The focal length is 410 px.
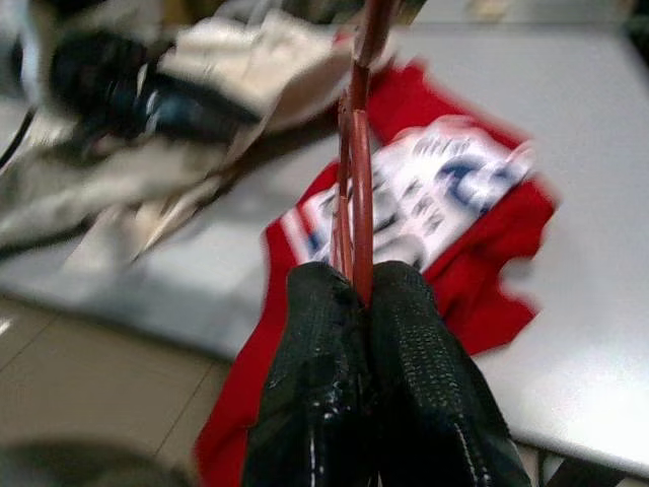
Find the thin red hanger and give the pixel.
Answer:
[356,151]

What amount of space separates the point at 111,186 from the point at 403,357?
364 mm

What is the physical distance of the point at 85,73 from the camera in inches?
9.27

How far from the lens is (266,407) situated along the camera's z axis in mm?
60

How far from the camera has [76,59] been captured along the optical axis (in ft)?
0.760

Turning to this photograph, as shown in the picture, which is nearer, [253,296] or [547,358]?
[547,358]

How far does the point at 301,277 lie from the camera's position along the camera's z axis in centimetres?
8.2

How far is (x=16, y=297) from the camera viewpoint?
1.025ft

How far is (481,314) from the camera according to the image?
0.253 m

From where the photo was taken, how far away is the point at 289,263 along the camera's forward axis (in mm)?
272

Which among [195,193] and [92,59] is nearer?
[92,59]

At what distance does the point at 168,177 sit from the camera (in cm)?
35.8

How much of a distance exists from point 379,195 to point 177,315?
0.529ft

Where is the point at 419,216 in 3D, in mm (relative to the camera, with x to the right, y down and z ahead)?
(59, -14, 247)

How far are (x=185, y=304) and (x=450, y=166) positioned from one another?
208 mm

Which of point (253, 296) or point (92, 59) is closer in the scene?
point (92, 59)

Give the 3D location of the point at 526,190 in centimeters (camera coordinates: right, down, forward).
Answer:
(13.5, -3.3, 26.8)

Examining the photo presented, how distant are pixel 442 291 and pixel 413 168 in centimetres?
8.6
